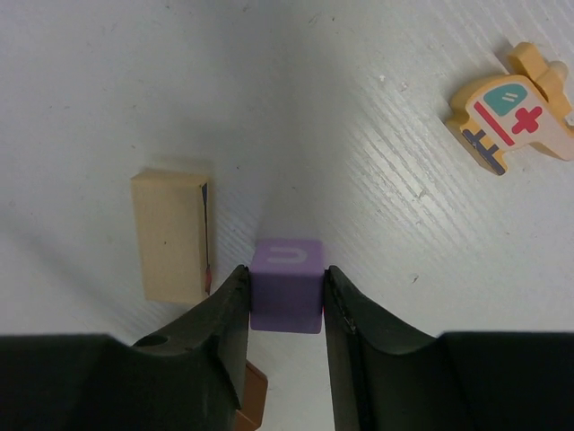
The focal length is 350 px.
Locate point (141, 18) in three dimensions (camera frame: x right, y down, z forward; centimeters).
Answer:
(-5.7, -7.6, 13.3)

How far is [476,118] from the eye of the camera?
126mm

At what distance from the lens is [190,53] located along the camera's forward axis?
136 millimetres

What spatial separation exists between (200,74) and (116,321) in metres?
0.135

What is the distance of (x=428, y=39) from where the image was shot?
0.426 feet

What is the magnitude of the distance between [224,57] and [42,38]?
0.238 ft

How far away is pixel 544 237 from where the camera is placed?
15.5 cm

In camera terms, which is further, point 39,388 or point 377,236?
point 377,236

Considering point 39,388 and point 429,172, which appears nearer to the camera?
point 39,388

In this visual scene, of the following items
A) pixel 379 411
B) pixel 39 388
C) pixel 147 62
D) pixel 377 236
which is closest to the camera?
pixel 39 388

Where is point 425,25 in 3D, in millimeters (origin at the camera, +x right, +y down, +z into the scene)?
(49, -71, 128)

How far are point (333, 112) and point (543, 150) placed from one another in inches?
3.30

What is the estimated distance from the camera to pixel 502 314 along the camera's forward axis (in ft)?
0.560

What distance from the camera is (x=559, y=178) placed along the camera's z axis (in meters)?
0.146

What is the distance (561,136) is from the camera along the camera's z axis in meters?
0.127

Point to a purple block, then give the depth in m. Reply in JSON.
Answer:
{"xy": [287, 285], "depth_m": 0.133}

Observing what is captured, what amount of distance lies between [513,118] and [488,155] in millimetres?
15

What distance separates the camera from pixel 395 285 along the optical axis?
0.168 m
